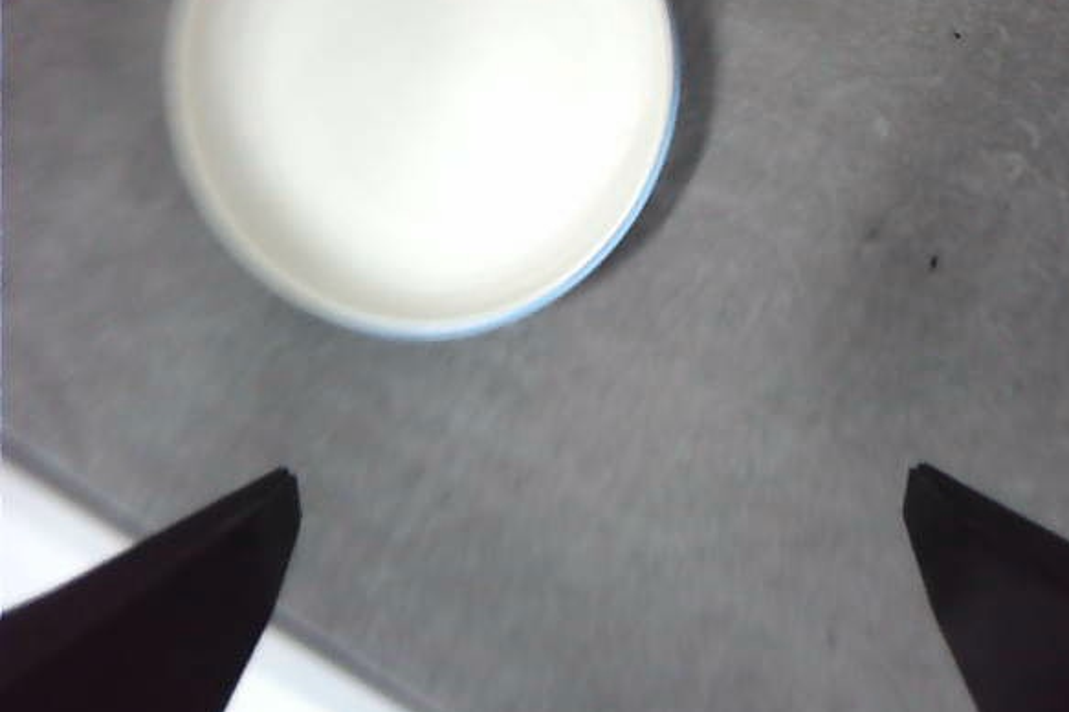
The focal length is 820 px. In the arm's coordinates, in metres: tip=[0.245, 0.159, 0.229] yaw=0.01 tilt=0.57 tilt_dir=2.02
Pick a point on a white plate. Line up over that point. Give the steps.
White plate: at (422, 54)
Going straight down, the gripper lands at: (738, 442)
Error right in the picture ~ -0.126 m
Error up in the picture ~ 0.159 m
Picture right, in the arm's axes = (cos(yaw), sin(yaw)) = (cos(0.01), sin(0.01)) = (1.000, 0.010)
Picture up, in the arm's axes = (-sin(yaw), cos(yaw)) = (-0.010, 1.000)
Move = error right * picture right + error up * picture up = -0.126 * (1.000, 0.010) + 0.159 * (-0.010, 1.000) = (-0.128, 0.158) m
Target = tip + move = (0.245, 0.159) + (-0.128, 0.158) = (0.117, 0.317) m
Length of the move = sqrt((-0.128)**2 + 0.158**2) = 0.203 m
Lined up before moving (within 0.02 m)? 0.203 >= 0.02, so no
